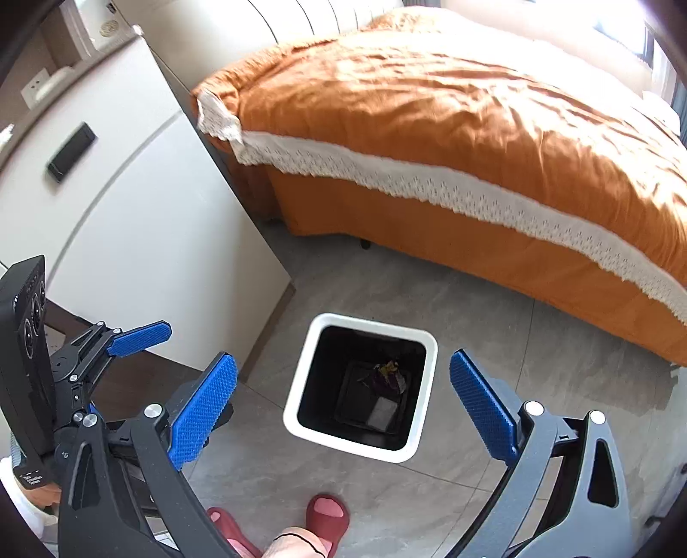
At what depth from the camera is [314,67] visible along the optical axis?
479 mm

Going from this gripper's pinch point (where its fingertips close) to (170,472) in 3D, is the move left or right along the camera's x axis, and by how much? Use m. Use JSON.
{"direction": "left", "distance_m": 0.043}

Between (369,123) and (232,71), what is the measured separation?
368mm

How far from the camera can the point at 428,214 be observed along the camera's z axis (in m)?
0.487

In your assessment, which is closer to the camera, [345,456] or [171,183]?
[171,183]

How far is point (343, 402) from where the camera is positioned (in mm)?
592

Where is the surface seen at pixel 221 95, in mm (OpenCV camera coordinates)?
(-260, -400, 416)

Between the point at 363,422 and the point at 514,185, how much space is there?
1.886 feet

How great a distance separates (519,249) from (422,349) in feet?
0.896

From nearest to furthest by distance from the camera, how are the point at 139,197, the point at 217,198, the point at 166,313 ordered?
the point at 139,197 < the point at 166,313 < the point at 217,198

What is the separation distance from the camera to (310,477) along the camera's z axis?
1.775 ft

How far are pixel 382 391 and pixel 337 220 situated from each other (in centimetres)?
43.5

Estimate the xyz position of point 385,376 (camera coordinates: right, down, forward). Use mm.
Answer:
(100, 221, 587)

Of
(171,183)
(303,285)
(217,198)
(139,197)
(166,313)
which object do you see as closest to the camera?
(139,197)

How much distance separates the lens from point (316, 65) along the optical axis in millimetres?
484

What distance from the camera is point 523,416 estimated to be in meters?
0.061

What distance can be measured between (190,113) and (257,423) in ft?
2.651

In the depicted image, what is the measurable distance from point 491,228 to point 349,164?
28.6cm

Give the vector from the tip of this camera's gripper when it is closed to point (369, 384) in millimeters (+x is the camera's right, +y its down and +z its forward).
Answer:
(64, 211, 469)

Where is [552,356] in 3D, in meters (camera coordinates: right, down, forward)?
(0.604, 0.216, 0.557)

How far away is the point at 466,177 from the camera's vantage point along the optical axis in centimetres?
36.2

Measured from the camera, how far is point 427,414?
22.76 inches

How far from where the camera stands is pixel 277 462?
1.870ft

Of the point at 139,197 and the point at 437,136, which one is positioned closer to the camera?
the point at 139,197

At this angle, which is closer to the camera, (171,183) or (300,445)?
(171,183)

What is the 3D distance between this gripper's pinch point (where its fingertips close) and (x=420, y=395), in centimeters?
27.5

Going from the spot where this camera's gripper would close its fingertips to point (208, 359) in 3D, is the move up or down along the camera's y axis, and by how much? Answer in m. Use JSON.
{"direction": "down", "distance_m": 0.133}
